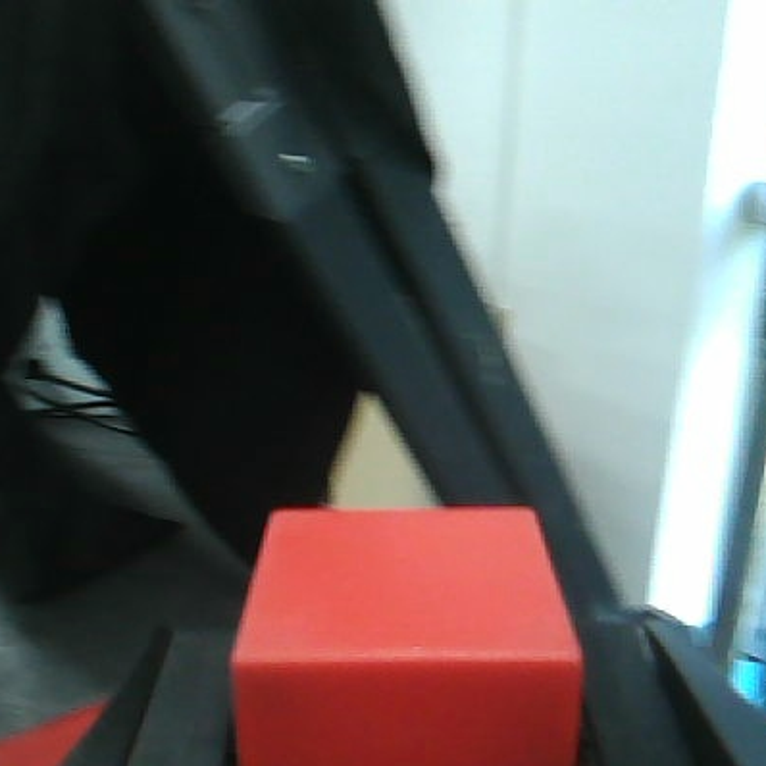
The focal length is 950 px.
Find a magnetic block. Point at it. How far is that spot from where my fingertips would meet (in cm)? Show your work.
Where the fingertips would meet: at (396, 664), depth ~ 12.0 cm
Magnetic block: at (408, 663), depth ~ 8.3 cm
Forward = object depth - fingertip depth = 8.3 - 12.0 = -3.7 cm
Right of the fingertips ~ 0.1 cm
Down from the fingertips ~ -0.9 cm
Distance = sqrt(forward**2 + right**2 + down**2) = sqrt((-3.7)**2 + 0.1**2 + (-0.9)**2) = 3.8 cm
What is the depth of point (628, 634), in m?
0.107
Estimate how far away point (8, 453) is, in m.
0.634
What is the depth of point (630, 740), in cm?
9.7
